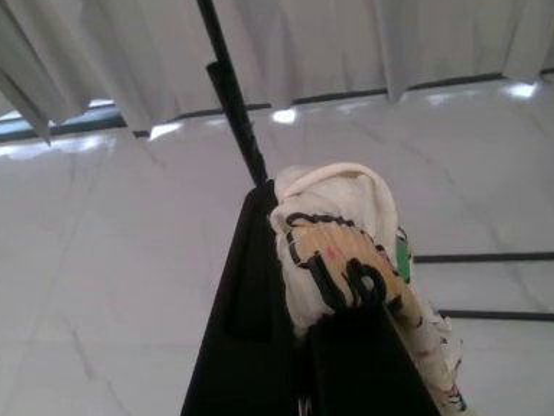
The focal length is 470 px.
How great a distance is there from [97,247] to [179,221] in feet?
0.955

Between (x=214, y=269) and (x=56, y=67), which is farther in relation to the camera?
(x=56, y=67)

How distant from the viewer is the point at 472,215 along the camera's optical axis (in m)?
1.330

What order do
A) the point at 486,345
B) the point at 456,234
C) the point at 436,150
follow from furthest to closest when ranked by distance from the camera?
the point at 436,150 → the point at 456,234 → the point at 486,345

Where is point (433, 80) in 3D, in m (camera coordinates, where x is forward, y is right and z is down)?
(1.620, 0.527, -0.432)

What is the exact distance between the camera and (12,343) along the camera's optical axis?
1354mm

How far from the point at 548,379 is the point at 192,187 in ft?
3.684

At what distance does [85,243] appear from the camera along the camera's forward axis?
1535mm

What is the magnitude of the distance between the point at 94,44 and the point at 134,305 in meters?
0.843

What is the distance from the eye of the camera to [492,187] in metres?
1.375

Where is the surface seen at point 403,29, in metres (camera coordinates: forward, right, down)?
(1.481, 0.391, -0.554)

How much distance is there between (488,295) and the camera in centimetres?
118.5

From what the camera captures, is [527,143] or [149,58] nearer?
[527,143]

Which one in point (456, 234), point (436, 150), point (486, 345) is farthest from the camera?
point (436, 150)

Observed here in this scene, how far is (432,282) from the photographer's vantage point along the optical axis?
1.231 metres

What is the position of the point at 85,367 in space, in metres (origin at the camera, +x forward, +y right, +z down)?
(1.268, -0.536, 0.449)

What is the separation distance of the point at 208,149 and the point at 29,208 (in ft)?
2.324

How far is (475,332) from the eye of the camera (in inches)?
44.65

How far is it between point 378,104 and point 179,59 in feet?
2.335

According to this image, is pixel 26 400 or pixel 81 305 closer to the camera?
pixel 26 400

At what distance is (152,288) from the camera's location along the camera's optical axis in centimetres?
138.5

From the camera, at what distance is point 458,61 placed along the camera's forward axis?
157.8 cm

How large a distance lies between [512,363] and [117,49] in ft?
4.738
